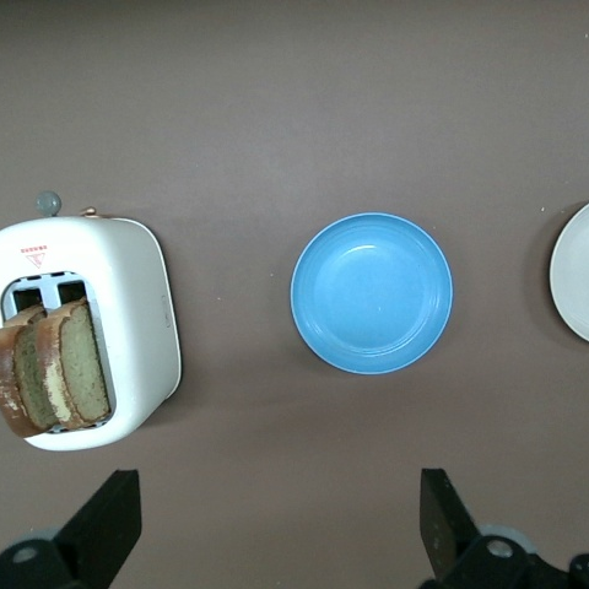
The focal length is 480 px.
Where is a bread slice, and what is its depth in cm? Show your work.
Pixel: (71, 373)
Edge pixels: (58, 309), (83, 426)
Apparent size = √((83 - 58)² + (426 - 309)²) = 120 px
Physical size ≈ 10.2 cm
Distance from the camera = focal length · physical size / apparent size = 480 · 10.2 / 120 = 40.8 cm
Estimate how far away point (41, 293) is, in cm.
45.7
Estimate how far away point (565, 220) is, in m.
0.600
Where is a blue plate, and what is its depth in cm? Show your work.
Pixel: (372, 281)
Edge pixels: (291, 293), (452, 293)
Apparent size = 452 - 291 = 161 px
Physical size ≈ 19.8 cm
Distance from the camera = focal length · physical size / apparent size = 480 · 19.8 / 161 = 59.0 cm
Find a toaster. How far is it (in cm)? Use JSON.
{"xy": [53, 260], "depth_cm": 43.2}
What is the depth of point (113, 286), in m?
0.444
